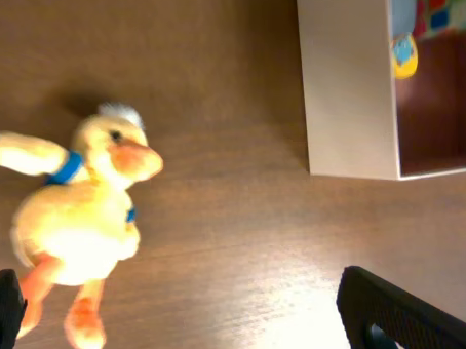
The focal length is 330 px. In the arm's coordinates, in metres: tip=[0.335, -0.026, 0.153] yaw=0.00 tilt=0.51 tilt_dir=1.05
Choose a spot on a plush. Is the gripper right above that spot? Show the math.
Plush: at (74, 235)
Going straight down, the gripper lands at: (130, 216)
Error right in the picture ~ -0.033 m
Error up in the picture ~ -0.005 m
Picture right, in the arm's axes = (cos(yaw), sin(yaw)) = (cos(0.00), sin(0.00)) = (1.000, 0.000)
Picture up, in the arm's axes = (-sin(yaw), cos(yaw)) = (0.000, 1.000)
Move = error right * picture right + error up * picture up = -0.033 * (1.000, 0.000) + (-0.005) * (0.000, 1.000) = (-0.033, -0.005) m
New position = tip + move = (0.335, -0.026) + (-0.033, -0.005) = (0.302, -0.031) m
Length of the move = sqrt((-0.033)**2 + (-0.005)**2) = 0.033 m
Lined up (within 0.02 m)? 0.033 >= 0.02, so no
